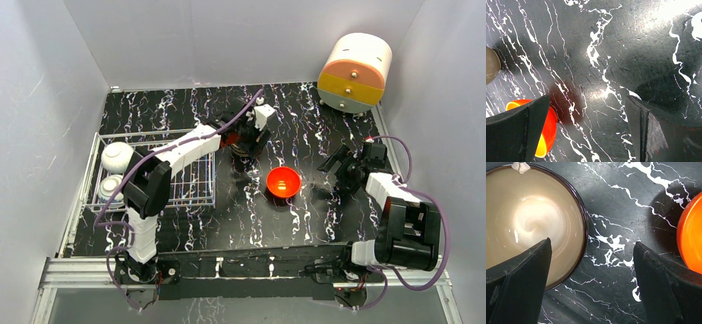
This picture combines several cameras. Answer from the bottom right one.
how far the brown bowl seen at (520, 220) from gripper fingers 8.8 cm
